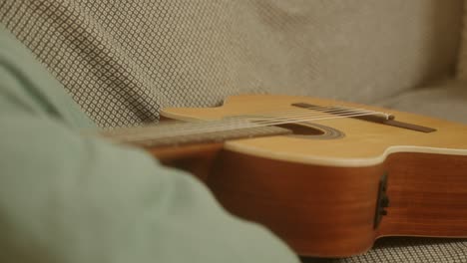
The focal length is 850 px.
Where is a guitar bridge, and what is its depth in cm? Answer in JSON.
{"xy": [365, 117], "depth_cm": 118.5}
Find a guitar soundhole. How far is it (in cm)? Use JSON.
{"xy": [312, 131], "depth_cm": 106.6}
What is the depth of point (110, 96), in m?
1.12
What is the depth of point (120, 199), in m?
0.72
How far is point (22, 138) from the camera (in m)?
0.72
